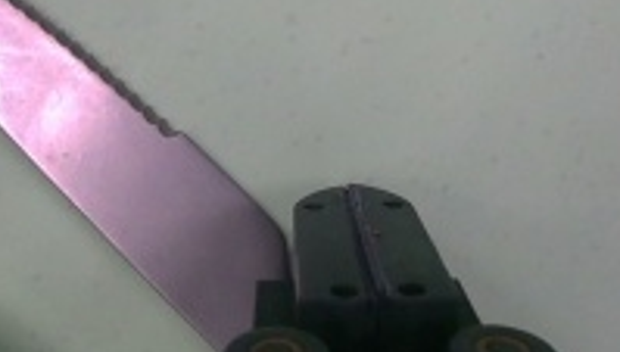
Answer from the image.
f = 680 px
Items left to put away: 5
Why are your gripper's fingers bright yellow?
They aren't yellow; they're black.

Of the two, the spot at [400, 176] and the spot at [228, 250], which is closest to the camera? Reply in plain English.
Of the spot at [400, 176] and the spot at [228, 250], nearest the camera position is the spot at [228, 250].

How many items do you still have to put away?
I still have 5 items to put away.

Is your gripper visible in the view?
Yes, it is.

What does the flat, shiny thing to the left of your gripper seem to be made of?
It seems to be made of metal.

